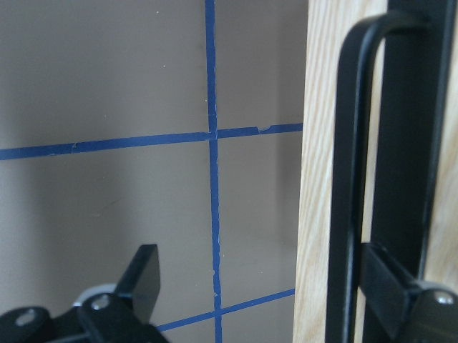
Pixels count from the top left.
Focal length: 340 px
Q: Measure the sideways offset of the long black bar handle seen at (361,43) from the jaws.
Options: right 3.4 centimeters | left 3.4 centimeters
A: right 3.4 centimeters
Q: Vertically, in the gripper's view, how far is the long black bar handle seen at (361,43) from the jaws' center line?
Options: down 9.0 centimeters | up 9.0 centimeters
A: up 9.0 centimeters
